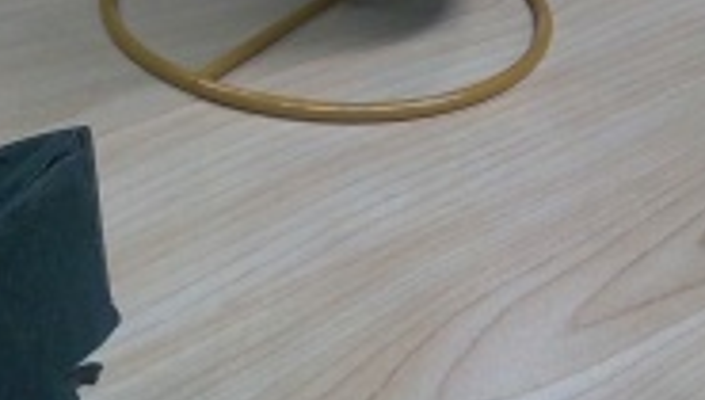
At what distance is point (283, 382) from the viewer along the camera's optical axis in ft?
0.55

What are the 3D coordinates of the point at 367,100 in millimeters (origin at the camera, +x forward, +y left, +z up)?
(247, -5, 30)

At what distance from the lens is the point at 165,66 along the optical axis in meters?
0.25

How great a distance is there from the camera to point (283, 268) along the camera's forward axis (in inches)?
7.56

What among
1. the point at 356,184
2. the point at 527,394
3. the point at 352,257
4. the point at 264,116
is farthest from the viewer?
the point at 264,116

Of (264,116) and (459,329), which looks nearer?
(459,329)

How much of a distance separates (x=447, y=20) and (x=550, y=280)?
12.9 centimetres

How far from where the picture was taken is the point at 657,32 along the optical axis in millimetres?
296

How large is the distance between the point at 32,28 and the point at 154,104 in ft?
0.20

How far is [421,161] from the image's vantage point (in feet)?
0.74

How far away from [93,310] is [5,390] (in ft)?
0.05

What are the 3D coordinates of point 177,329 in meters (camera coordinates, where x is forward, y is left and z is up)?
(0.177, 0.036, -0.027)

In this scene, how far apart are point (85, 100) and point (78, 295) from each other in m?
0.16

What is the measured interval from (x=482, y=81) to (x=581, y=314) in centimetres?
9.1

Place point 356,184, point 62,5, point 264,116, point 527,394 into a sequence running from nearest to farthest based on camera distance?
1. point 527,394
2. point 356,184
3. point 264,116
4. point 62,5

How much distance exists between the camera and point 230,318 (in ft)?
0.59

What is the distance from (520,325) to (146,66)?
0.457ft

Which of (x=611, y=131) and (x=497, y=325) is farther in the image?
(x=611, y=131)

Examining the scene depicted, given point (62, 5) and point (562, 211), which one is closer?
point (562, 211)

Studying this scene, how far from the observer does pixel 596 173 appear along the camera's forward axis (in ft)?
0.75

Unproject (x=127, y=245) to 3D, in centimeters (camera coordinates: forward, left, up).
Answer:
(19.5, 5.2, -1.0)

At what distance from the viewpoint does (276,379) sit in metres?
0.17

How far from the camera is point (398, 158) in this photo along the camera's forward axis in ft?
0.74
